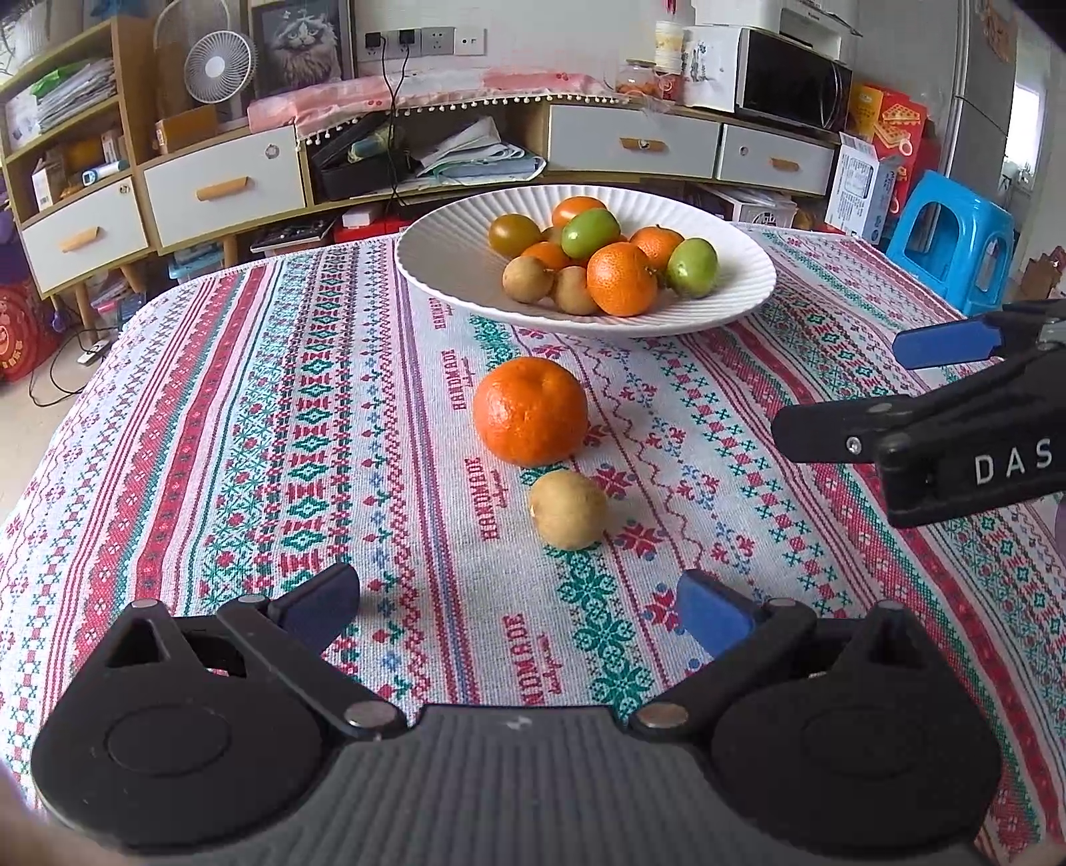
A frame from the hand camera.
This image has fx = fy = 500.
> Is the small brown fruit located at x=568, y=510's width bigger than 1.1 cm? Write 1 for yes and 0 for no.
1
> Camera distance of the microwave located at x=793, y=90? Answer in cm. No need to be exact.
90 cm
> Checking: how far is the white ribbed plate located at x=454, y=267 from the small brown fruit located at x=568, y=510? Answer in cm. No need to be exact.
17 cm
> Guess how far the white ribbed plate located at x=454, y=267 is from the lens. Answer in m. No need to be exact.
0.26 m
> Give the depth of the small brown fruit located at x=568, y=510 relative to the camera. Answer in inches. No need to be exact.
6 in
